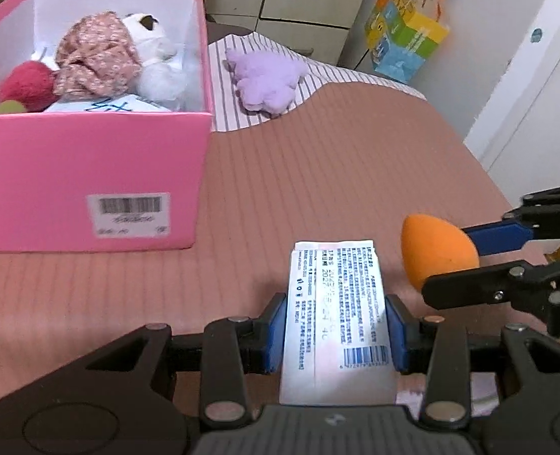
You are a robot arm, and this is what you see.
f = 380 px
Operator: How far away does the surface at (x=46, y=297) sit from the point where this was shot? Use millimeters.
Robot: Approx. 198 mm
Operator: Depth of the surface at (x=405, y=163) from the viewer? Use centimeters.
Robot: Approx. 39.6 cm
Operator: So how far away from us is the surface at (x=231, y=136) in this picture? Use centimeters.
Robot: Approx. 34.8 cm
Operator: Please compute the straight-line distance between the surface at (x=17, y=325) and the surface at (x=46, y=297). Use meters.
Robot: Approx. 0.027 m
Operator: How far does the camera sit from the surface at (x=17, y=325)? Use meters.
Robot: Approx. 0.180 m
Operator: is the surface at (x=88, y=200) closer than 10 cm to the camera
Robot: No
